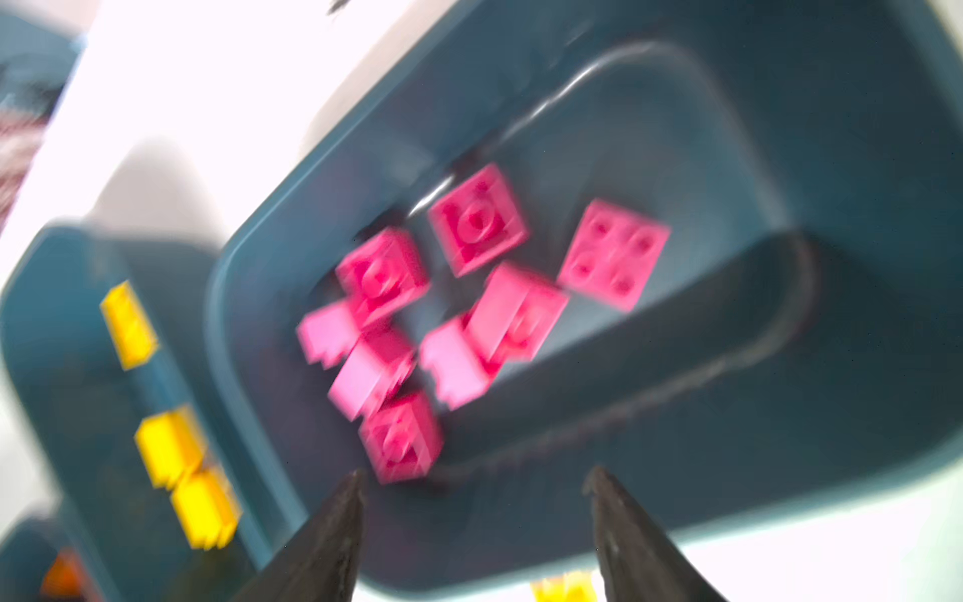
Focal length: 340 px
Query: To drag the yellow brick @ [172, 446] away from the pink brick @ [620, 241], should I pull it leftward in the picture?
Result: yes
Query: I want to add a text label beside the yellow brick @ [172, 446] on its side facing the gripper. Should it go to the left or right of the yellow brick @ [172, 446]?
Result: right
